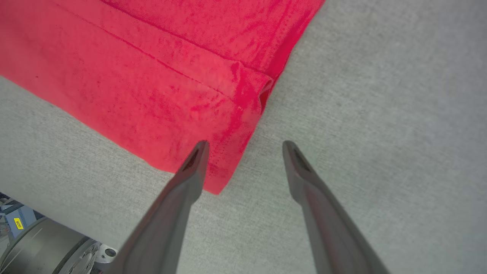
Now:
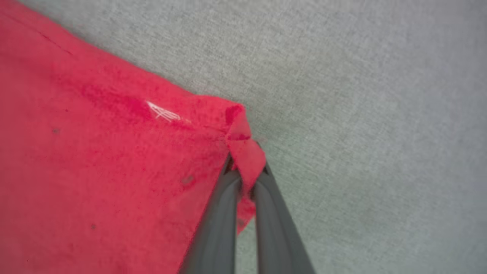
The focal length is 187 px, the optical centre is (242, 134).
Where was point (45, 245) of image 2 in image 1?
[144, 107]
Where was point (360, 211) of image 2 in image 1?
[445, 78]
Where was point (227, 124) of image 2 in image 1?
moved
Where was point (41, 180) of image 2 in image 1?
[140, 41]
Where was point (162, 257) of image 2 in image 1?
[251, 118]
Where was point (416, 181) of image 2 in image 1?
out of view
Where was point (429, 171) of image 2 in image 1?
out of view
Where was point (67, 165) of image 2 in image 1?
[163, 25]
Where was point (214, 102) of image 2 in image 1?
moved
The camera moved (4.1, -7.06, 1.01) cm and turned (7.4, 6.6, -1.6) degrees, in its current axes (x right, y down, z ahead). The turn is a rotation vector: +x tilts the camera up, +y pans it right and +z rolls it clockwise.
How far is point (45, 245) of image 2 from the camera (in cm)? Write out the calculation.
In image 1: (144, 107)
Lens distortion: too large to triangulate
Estimated depth ≈ 10.3 cm
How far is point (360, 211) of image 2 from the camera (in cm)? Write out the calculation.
In image 1: (445, 78)
Lens distortion: too large to triangulate
Estimated depth ≈ 12.7 cm
